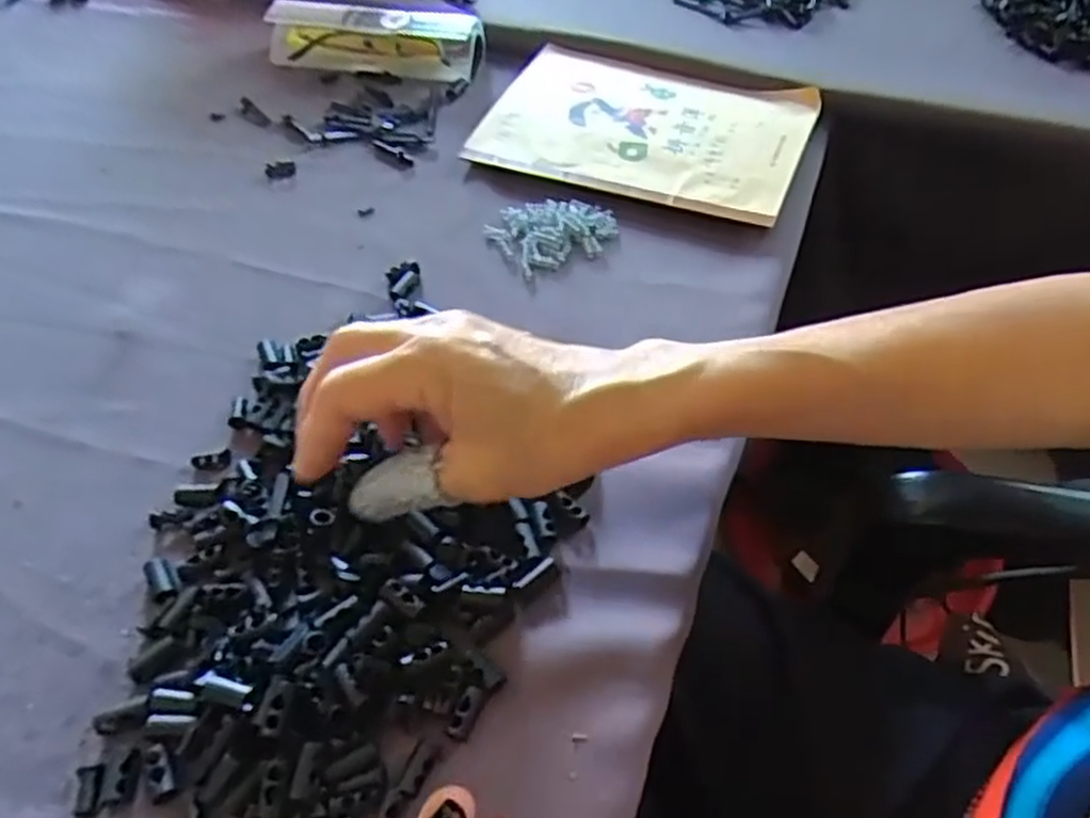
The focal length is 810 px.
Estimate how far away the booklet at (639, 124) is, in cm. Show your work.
Edge pixels: (496, 101), (799, 165)
Physical span ≈ 20.6 cm
Apparent span = sqrt((799 - 496)^2 + (165 - 101)^2) = 310 px
Distance = focal length * physical span / apparent span = 810 * 20.6 / 310 = 53.8 cm
